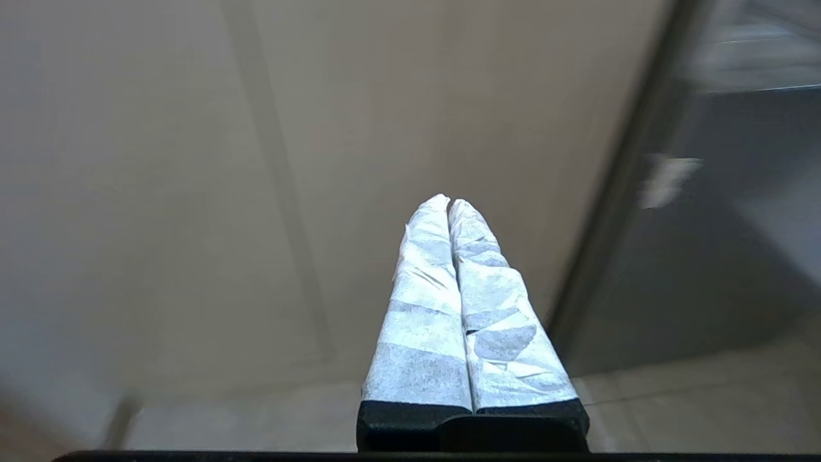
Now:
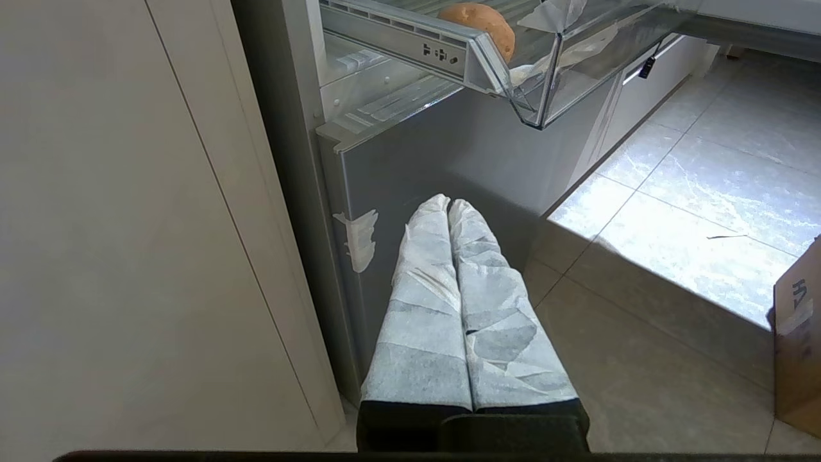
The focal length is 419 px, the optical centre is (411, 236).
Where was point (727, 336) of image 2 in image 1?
out of view
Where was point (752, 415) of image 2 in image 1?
out of view
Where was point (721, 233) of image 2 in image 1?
out of view
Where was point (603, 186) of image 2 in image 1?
hidden
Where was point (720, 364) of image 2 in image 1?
out of view
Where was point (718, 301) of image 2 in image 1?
out of view
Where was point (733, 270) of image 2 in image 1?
out of view
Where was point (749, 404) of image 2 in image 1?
out of view
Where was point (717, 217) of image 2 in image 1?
out of view
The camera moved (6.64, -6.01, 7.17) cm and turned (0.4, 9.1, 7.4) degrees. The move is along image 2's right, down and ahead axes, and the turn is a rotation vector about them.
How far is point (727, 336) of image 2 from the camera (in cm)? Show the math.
Same point in image 1: out of view, so can't triangulate
Estimated depth ≈ 125.6 cm
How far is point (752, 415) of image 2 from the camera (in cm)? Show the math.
Same point in image 1: out of view, so can't triangulate
Estimated depth ≈ 107.6 cm
